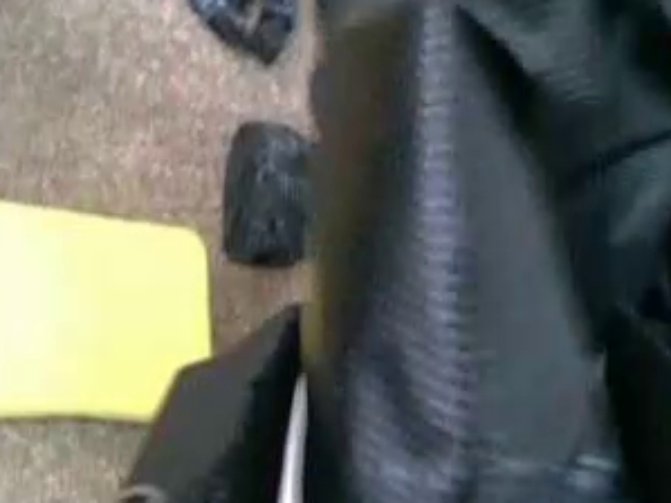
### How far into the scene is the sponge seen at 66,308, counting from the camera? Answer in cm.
32

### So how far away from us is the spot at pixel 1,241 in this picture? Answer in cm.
32

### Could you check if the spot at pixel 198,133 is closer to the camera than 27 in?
yes

